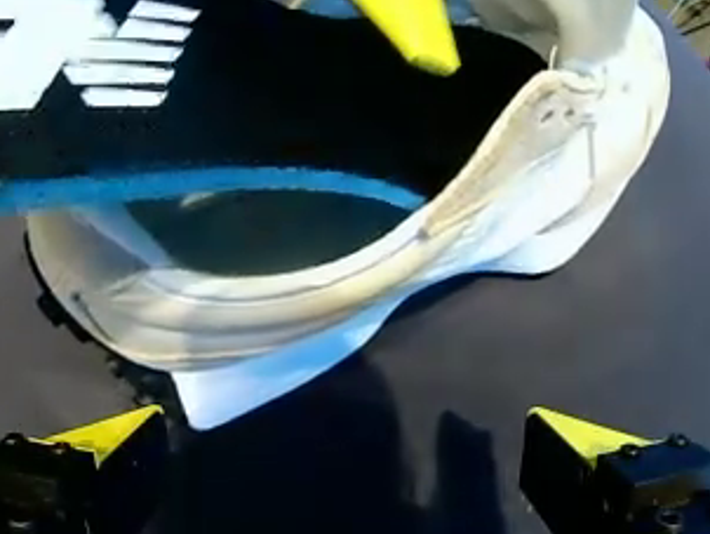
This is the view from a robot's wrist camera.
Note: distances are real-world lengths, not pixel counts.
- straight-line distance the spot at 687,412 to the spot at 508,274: 11.3 centimetres
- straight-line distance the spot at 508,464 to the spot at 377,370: 6.4 centimetres
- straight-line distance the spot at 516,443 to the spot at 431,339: 5.4 centimetres
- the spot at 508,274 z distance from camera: 20.5 centimetres
